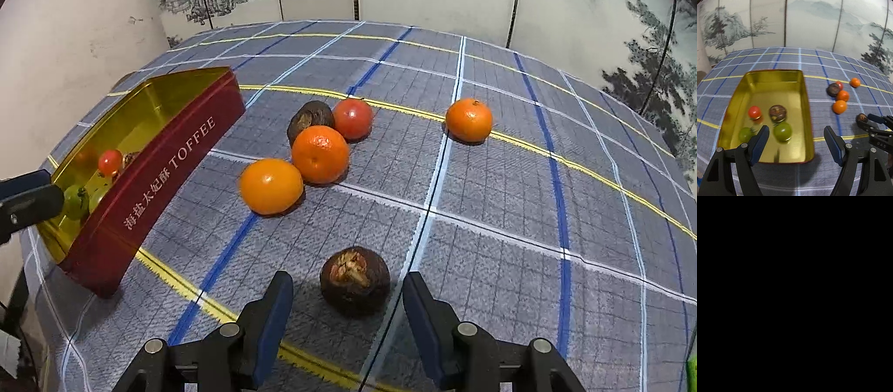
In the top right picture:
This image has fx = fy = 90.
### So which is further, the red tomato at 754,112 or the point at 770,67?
The point at 770,67.

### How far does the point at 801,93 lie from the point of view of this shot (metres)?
Roughly 0.262 m.

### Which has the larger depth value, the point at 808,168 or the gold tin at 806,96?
The gold tin at 806,96.

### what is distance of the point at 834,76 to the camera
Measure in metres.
Roughly 0.341 m.

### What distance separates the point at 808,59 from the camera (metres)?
Roughly 0.427 m.

